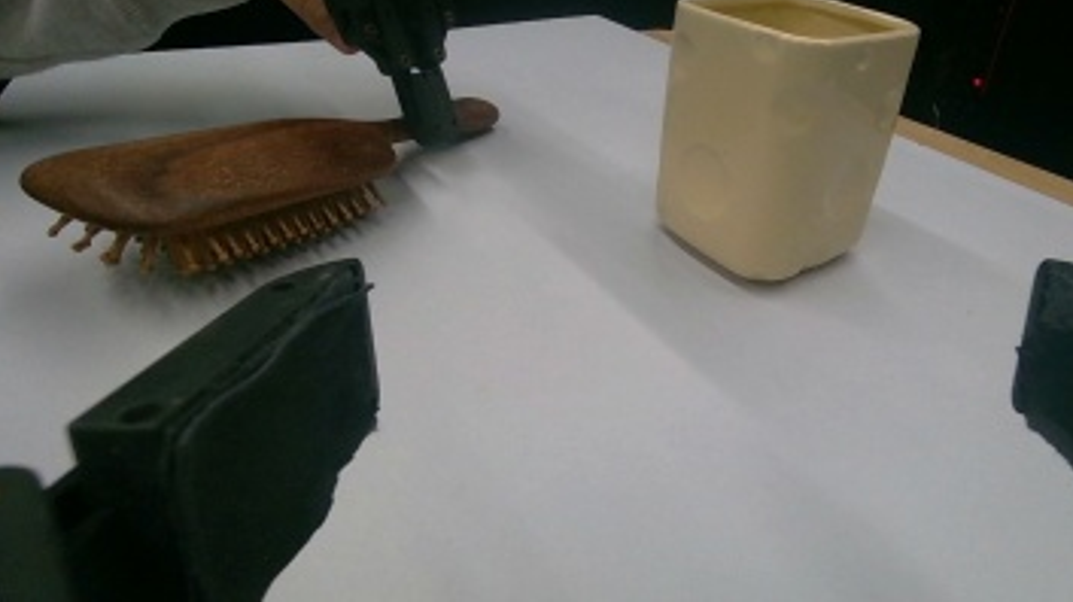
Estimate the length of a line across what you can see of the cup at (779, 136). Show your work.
Actual size: about 9.6 cm
Edges: (667, 108), (882, 162)
Apparent size = sqrt((882 - 667)^2 + (162 - 108)^2) = 222 px
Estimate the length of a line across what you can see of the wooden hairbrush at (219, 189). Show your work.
Actual size: about 5.8 cm
Edges: (210, 129), (231, 264)
Apparent size = sqrt((231 - 210)^2 + (264 - 129)^2) = 137 px
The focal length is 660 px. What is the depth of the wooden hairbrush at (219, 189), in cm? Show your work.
Distance = focal length * actual size / apparent size = 660 * 5.8 / 137 = 27.9 cm
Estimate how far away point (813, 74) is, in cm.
24.0
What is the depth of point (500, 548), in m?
0.179
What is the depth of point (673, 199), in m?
0.310
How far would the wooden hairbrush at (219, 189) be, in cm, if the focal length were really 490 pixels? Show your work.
Distance = focal length * actual size / apparent size = 490 * 5.8 / 137 = 20.7 cm
